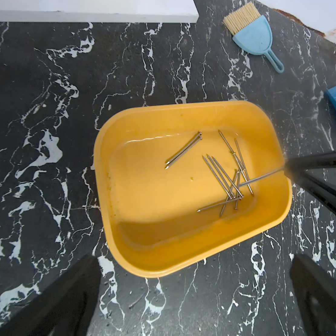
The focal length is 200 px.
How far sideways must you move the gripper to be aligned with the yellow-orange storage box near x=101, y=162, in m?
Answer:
0.093 meters to the left, more or less.
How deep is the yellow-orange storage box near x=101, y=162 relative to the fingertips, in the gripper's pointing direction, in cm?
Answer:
Close to 10.9 centimeters.
